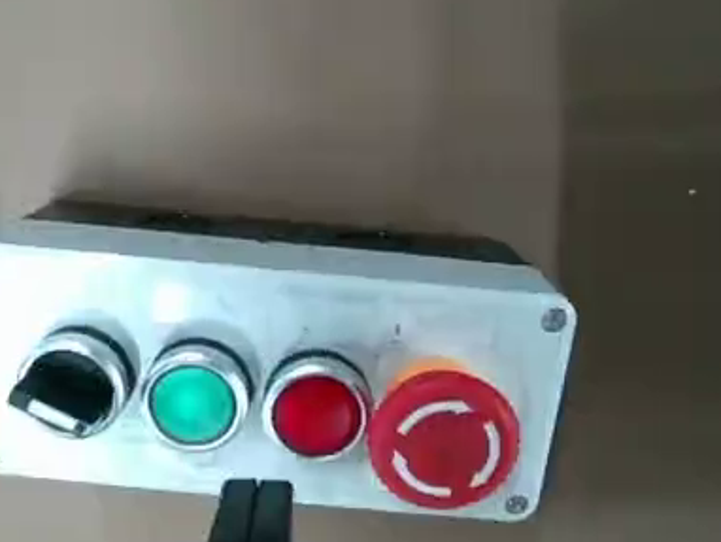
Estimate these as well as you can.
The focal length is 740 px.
Operator: Give the depth of the surface at (680,412) relative to the camera. Measure in cm.
Robot: 28.6 cm
Operator: Let me know the depth of the surface at (325,55). Measure in cm.
Robot: 24.5 cm
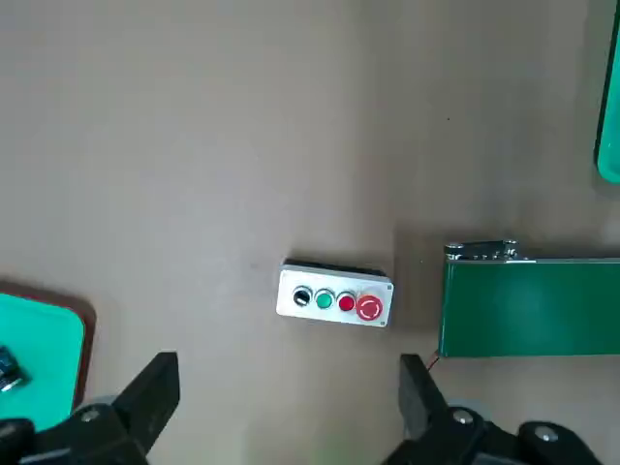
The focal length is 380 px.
Operator: Give the depth of the surface at (46,407) relative to the camera. Measure in cm.
Robot: 65.1 cm
Operator: Let me know the depth of the surface at (84,289). Measure in cm.
Robot: 62.5 cm
